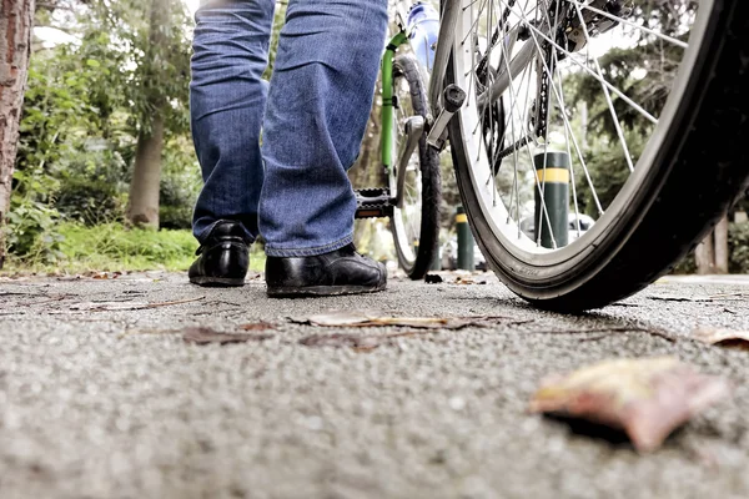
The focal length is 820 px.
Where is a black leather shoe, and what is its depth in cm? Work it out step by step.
Location: (325, 275)
Endpoints: (266, 277), (386, 272)
Size in pixels = √((386 − 266)² + (277 − 272)²) = 120 px
Physical size ≈ 23.6 cm
Depth = focal length × physical size ÷ size in pixels = 820 × 23.6 ÷ 120 = 161.3 cm
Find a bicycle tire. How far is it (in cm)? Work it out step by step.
Location: (428, 182)
Endpoints: (408, 55), (421, 277)
Size in pixels = √((421 − 408)² + (277 − 55)²) = 222 px
Physical size ≈ 62.7 cm
Depth = focal length × physical size ÷ size in pixels = 820 × 62.7 ÷ 222 = 231.6 cm
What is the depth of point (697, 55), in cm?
110.1
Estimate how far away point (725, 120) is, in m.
1.085
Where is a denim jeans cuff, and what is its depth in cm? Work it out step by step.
Location: (308, 251)
Endpoints: (266, 253), (352, 241)
Size in pixels = √((352 − 266)² + (253 − 241)²) = 87 px
Physical size ≈ 16.9 cm
Depth = focal length × physical size ÷ size in pixels = 820 × 16.9 ÷ 87 = 159.3 cm
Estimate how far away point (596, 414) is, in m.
0.875
